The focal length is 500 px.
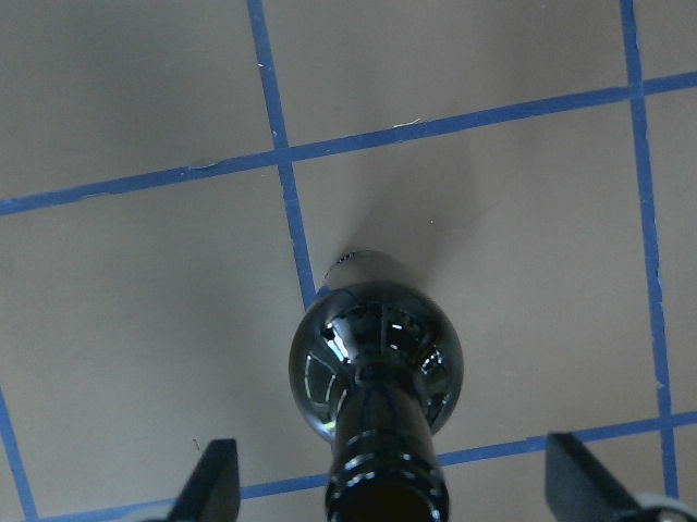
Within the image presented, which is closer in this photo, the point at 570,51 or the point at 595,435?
the point at 570,51

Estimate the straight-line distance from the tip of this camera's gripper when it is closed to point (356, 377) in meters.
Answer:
0.03

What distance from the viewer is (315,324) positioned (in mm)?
206

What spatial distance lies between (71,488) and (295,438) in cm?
17.5

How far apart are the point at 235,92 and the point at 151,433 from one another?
0.25 m

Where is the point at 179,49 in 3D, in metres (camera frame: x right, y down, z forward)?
(-0.116, -0.138, 0.333)

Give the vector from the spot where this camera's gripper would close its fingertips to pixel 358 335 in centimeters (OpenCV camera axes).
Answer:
(-0.9, -3.0, 3.4)

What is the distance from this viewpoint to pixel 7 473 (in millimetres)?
375

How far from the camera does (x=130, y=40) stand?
332 millimetres

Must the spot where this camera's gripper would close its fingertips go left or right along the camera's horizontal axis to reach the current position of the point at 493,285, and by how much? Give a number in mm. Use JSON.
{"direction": "right", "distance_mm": 87}

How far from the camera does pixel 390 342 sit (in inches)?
7.54

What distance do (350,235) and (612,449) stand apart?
0.824 feet

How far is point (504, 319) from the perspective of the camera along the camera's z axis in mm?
358

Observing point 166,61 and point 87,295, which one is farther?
point 87,295

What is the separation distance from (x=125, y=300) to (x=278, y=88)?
0.18 metres

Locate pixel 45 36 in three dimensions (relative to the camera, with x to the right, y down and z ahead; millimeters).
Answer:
(-206, -147, 332)

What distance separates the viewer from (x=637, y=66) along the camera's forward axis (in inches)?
13.13

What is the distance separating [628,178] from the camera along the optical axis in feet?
1.13

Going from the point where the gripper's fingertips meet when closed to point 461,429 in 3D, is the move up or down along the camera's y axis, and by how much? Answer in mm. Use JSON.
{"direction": "down", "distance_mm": 66}

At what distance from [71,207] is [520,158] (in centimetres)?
31.0

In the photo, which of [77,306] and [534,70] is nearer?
[534,70]

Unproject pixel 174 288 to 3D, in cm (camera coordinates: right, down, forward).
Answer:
(-12.7, 2.2, 35.5)

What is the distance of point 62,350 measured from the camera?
362mm

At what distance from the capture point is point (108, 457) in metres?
0.37

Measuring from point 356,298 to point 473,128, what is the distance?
185 mm
